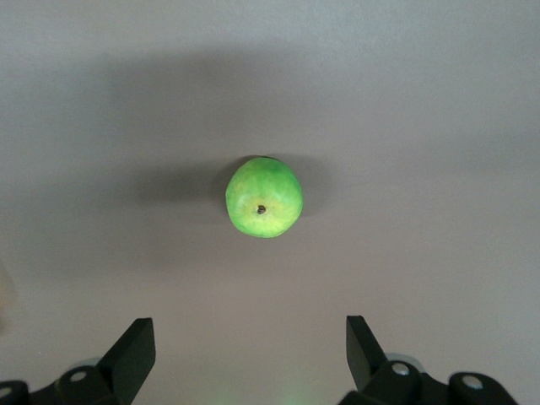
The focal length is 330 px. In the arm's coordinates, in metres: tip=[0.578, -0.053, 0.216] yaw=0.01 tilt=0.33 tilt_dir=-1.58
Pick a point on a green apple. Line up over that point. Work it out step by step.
Green apple: at (263, 194)
Spot straight below the gripper: (259, 193)
Gap right in the picture ≈ 0.004 m
Gap up in the picture ≈ -0.001 m
Picture right, in the arm's axes = (cos(yaw), sin(yaw)) = (cos(0.01), sin(0.01)) = (1.000, 0.010)
Picture up, in the arm's axes = (-sin(yaw), cos(yaw)) = (-0.010, 1.000)
Move = gap right × picture right + gap up × picture up = 0.004 × (1.000, 0.010) + (-0.001) × (-0.010, 1.000) = (0.004, -0.001) m
Goal = tip + move = (0.578, -0.053) + (0.004, -0.001) = (0.582, -0.054) m
Distance to move = √(0.004² + (-0.001)²) = 0.004 m
Lined up already (within 0.02 m)? 0.004 < 0.02, so yes
